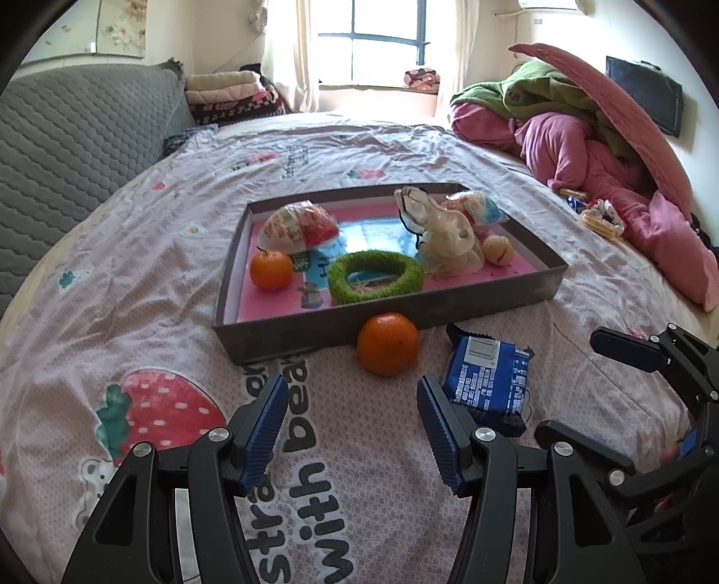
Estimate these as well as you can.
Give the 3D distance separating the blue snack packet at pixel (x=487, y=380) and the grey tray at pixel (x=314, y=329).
11.0 cm

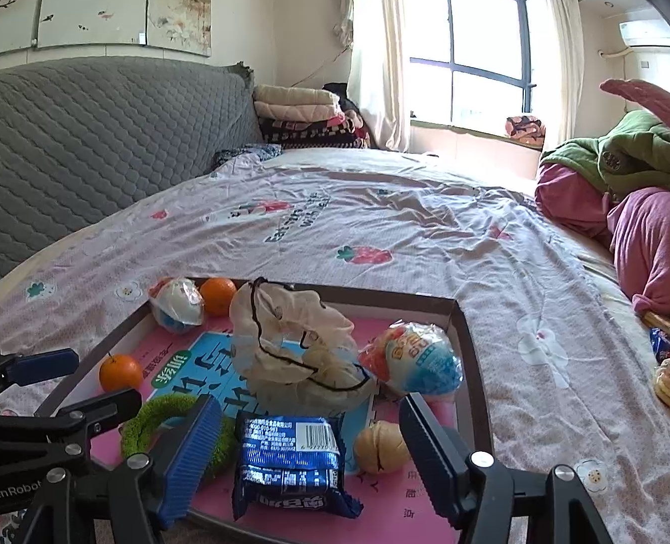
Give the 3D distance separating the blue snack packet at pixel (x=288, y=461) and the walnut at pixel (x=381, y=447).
4.7 cm

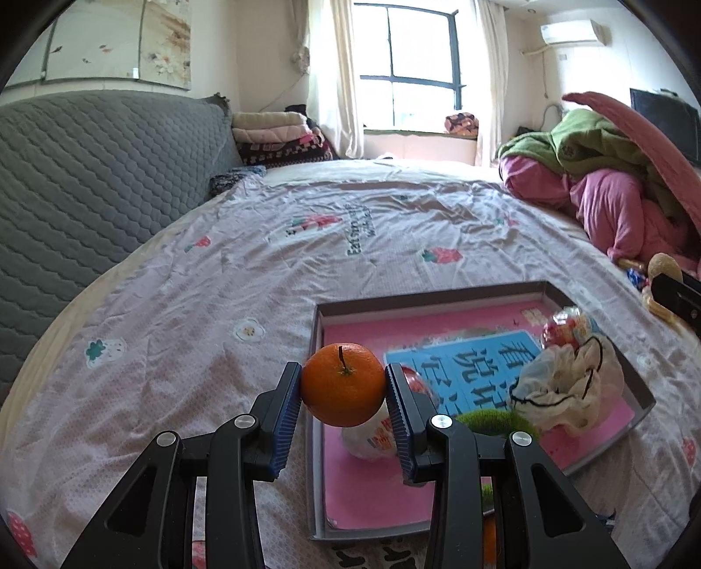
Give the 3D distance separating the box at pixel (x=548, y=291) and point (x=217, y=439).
37.4 cm

